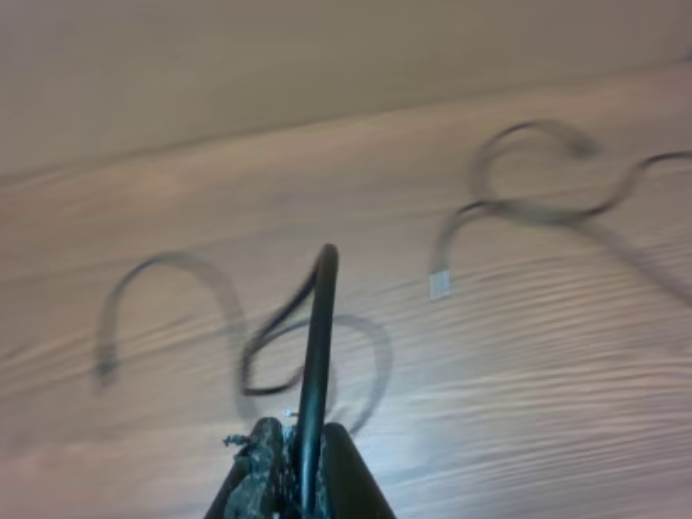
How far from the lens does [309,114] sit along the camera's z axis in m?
0.733

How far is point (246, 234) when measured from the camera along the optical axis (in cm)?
66.5

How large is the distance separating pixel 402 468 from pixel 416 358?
4.33 inches

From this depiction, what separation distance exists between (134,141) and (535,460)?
1.979ft

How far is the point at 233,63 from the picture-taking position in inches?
25.17

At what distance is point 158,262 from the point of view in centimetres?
65.5

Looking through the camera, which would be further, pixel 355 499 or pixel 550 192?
pixel 550 192

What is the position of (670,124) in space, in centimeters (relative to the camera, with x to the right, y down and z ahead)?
(40.5, -16.9, 70.4)

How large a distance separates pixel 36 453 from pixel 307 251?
1.183ft

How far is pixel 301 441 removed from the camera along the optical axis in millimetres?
85

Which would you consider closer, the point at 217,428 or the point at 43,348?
the point at 217,428

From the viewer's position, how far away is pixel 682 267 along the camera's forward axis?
61.3cm

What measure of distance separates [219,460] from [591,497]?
0.349m

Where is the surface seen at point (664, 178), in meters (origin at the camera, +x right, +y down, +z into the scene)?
(0.375, -0.096, 0.667)

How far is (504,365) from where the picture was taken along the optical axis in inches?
22.59

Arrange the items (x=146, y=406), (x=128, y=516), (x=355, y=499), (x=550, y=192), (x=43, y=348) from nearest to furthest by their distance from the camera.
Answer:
(x=355, y=499) → (x=128, y=516) → (x=146, y=406) → (x=43, y=348) → (x=550, y=192)

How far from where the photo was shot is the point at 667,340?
1.893 feet

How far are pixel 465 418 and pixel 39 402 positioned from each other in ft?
1.481

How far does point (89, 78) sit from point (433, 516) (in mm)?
594

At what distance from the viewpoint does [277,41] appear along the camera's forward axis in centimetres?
62.3

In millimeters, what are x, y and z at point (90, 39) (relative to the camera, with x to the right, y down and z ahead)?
(-278, -239, 576)

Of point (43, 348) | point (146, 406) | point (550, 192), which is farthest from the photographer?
point (550, 192)

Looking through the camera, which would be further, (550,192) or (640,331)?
(550,192)
